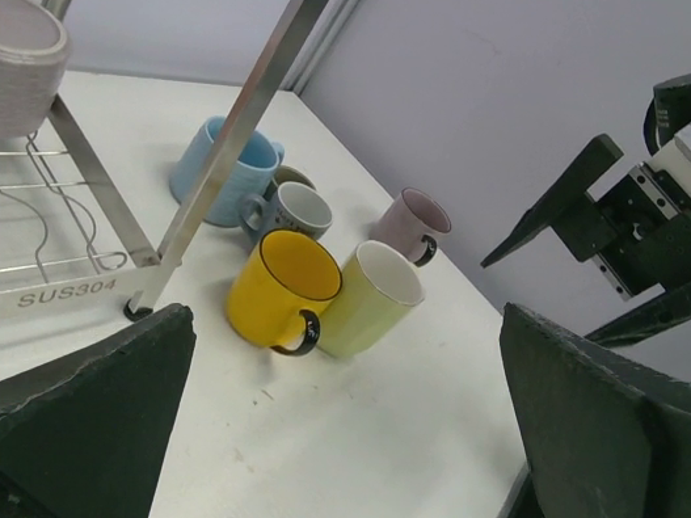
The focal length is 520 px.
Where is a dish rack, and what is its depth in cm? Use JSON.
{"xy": [37, 232], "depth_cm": 44.1}
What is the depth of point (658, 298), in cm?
34.1
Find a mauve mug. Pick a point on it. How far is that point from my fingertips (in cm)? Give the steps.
Where the fingertips would meet: at (348, 312), depth ≈ 14.9 cm
Mauve mug: at (413, 224), depth ≈ 69.4 cm
Ahead = object depth - fingertip depth = 69.4 - 14.9 = 54.5 cm
Right of the fingertips ≈ 8.8 cm
Down from the fingertips ≈ -5.2 cm
Total distance = √(ahead² + right² + down²) = √(54.5² + 8.8² + (-5.2)²) = 55.5 cm
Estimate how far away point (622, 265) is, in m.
0.380
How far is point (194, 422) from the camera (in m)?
0.404
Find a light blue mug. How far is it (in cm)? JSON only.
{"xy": [261, 156], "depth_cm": 60.6}
